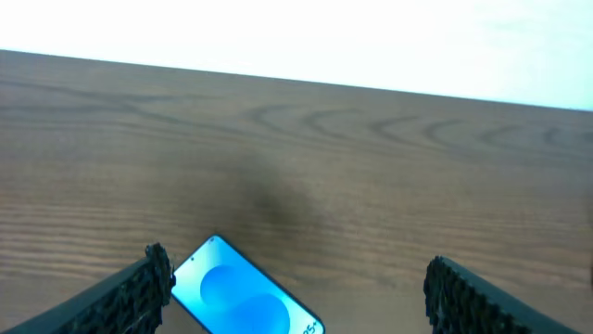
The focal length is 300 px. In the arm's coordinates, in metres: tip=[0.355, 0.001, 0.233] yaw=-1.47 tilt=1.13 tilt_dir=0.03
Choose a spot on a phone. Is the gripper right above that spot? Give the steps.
Phone: at (229, 295)
Spot straight below the gripper: below the image
Gap right in the image: about -0.036 m
Gap up in the image: about 0.053 m
Image right, in the arm's axes = (cos(yaw), sin(yaw)) = (cos(-1.47), sin(-1.47)) = (0.101, -0.995)
Image up, in the arm's axes = (-sin(yaw), cos(yaw)) = (0.995, 0.101)
Move = gap right * image right + gap up * image up = -0.036 * (0.101, -0.995) + 0.053 * (0.995, 0.101) = (0.049, 0.041) m
Goal = tip + move = (0.355, 0.001) + (0.049, 0.041) = (0.404, 0.042) m
Distance to move = sqrt(0.049^2 + 0.041^2) = 0.064 m
Lined up (within 0.02 m)? 0.064 >= 0.02, so no
